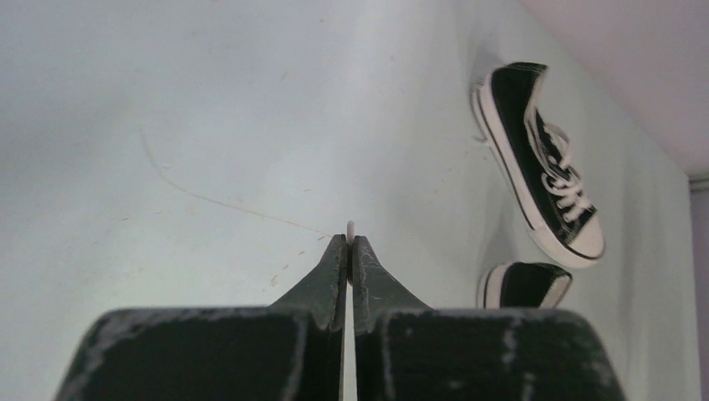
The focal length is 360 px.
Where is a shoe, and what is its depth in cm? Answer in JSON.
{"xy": [527, 142], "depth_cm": 36.9}
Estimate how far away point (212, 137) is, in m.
0.240
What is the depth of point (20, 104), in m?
0.189
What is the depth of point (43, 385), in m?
0.177
